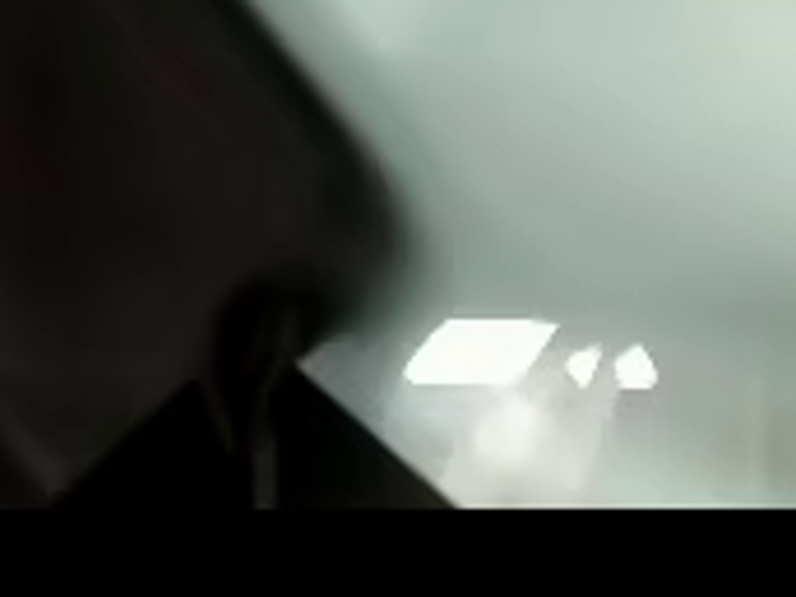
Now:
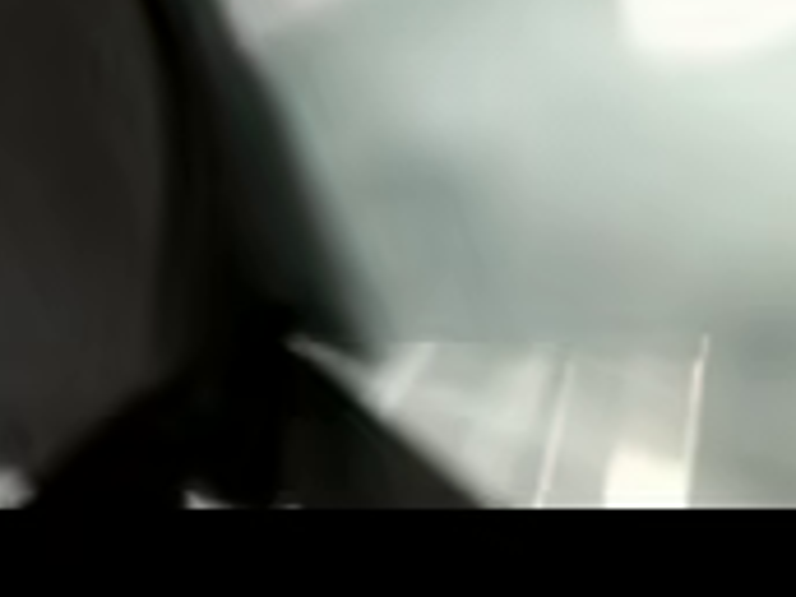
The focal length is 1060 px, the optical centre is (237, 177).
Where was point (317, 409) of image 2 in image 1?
on the gripper
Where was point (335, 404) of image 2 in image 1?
on the gripper
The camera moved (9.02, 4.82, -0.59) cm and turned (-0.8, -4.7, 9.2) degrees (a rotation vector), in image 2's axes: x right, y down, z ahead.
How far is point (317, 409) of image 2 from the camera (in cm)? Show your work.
In image 1: it moves with the camera, so can't triangulate
Depth by eye ≈ 16.3 cm
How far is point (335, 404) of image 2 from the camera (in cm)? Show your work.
In image 1: it moves with the camera, so can't triangulate
Depth by eye ≈ 16.6 cm
